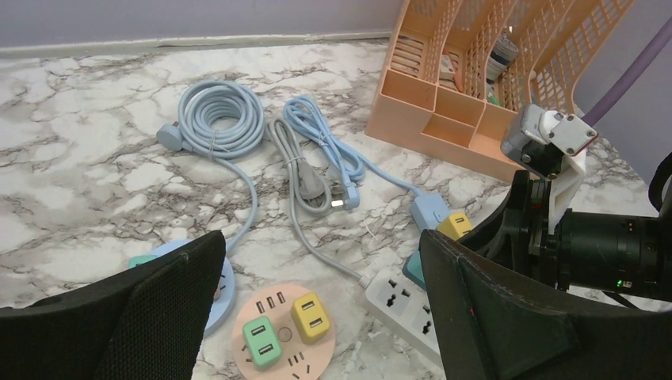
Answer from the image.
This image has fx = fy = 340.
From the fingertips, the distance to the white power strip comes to 28 cm.
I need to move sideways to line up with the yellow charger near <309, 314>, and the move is 2 cm to the left.
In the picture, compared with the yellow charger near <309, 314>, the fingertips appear higher.
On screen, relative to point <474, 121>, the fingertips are lower.
